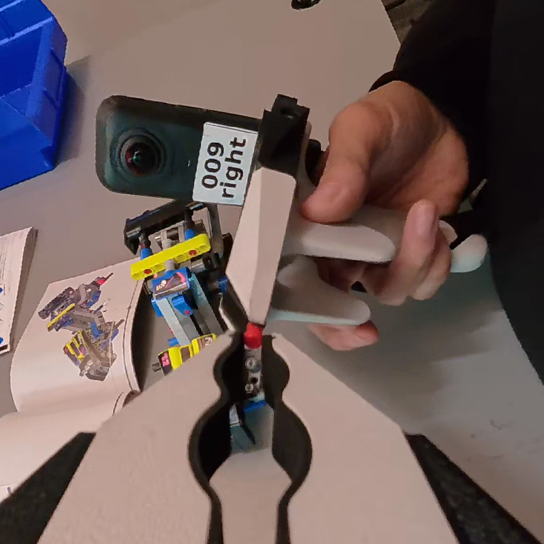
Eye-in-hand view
**Question:** Where along the depth axis is pixel [526, 253], counting from the camera?
A) 27.2 centimetres
B) 18.3 centimetres
**Answer:** A

**Question:** i need the depth for pixel [399, 347]
A) 60.9 centimetres
B) 31.3 centimetres
**Answer:** B

**Question:** Distance, pixel [472, 112] to pixel [526, 253]?
A) 8.0 centimetres
B) 13.1 centimetres
C) 3.0 centimetres
D) 5.0 centimetres
**Answer:** A

**Question:** Can you tell how far pixel [472, 112] is from the camera?
A) 14.4 centimetres
B) 6.9 centimetres
C) 61.9 centimetres
D) 29.8 centimetres
**Answer:** D

**Question:** Find the depth of pixel [468, 397].
A) 16.6 centimetres
B) 47.5 centimetres
C) 28.1 centimetres
D) 80.2 centimetres
**Answer:** C

**Question:** Does the camera see pixel [108, 259] at a greater distance than pixel [384, 455]?
A) Yes
B) No
**Answer:** A

**Question:** Pixel [455, 250] — depth?
A) 53.0 centimetres
B) 37.7 centimetres
C) 26.9 centimetres
D) 74.3 centimetres
**Answer:** C

